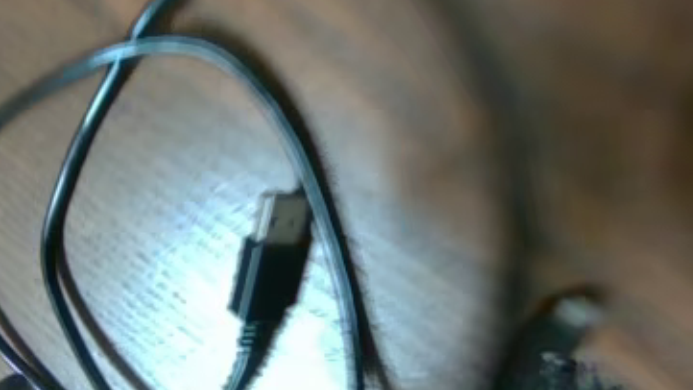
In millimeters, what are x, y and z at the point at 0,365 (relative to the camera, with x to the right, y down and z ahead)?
(-117, 58, 197)

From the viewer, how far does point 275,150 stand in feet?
0.519

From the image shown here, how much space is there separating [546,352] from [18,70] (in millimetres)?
165

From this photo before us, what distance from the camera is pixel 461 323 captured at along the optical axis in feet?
0.497

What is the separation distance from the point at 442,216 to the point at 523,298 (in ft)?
0.085

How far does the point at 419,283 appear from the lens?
0.153 meters

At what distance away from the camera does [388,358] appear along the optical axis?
15.8cm

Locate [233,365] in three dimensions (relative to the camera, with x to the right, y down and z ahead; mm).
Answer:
(-32, 48, 171)

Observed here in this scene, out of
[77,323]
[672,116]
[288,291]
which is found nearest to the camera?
[672,116]

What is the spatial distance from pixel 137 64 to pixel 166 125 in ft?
0.062

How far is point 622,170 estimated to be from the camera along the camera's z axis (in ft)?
0.452

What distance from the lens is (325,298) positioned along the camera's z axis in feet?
0.526

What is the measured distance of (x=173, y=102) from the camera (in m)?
0.165

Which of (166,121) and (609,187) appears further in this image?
(166,121)

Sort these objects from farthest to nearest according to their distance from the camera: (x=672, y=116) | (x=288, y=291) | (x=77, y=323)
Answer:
(x=77, y=323), (x=288, y=291), (x=672, y=116)

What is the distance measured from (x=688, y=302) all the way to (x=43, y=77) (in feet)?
0.573

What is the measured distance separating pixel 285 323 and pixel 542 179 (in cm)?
7.3

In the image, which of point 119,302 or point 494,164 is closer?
point 494,164

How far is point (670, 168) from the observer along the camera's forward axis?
0.135 metres

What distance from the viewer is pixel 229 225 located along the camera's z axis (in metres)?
0.165

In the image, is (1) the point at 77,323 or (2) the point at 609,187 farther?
(1) the point at 77,323

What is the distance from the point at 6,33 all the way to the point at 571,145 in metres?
0.159

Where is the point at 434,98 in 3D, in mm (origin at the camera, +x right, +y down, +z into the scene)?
(20, -22, 146)
